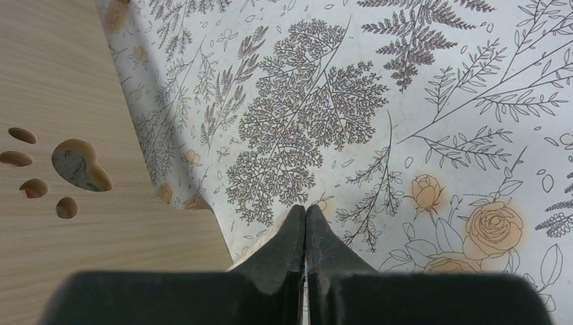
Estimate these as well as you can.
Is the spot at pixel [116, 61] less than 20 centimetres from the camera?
No.
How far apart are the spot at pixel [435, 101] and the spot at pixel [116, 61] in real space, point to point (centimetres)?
~32.0 centimetres.
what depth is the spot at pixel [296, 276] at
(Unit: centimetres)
~7.7 centimetres.
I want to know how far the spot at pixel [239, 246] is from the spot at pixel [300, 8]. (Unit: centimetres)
~18.2 centimetres.
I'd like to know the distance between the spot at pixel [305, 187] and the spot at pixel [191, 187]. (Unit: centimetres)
~10.8 centimetres.
